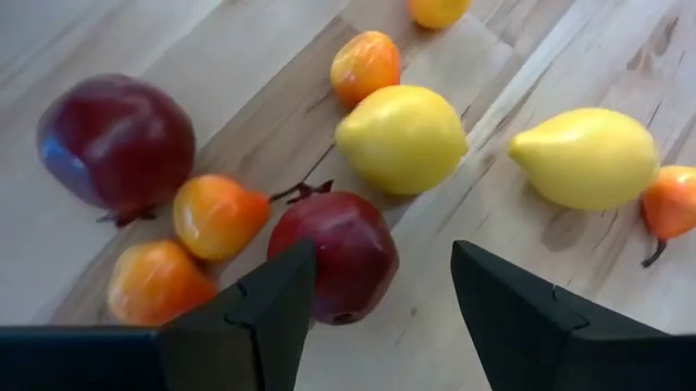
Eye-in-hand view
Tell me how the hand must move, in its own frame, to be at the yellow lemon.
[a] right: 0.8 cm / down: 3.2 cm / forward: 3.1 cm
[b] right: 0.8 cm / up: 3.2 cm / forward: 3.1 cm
[b]
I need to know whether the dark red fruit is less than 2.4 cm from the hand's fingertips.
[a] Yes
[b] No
[a]
